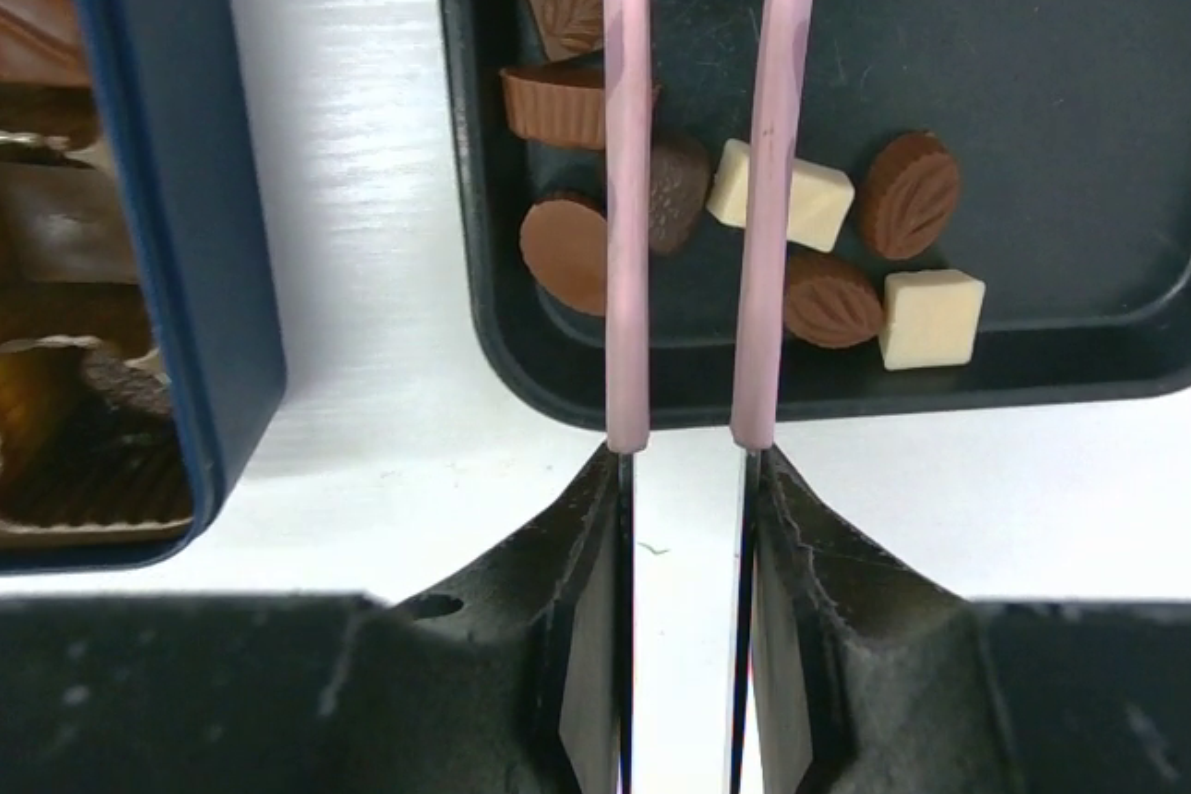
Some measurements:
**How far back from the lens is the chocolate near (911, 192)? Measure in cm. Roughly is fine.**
21 cm.

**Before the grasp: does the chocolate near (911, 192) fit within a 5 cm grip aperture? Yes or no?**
Yes.

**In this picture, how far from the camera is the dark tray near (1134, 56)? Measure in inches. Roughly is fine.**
9 in.

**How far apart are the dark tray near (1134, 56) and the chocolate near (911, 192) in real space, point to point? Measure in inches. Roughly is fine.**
3 in.

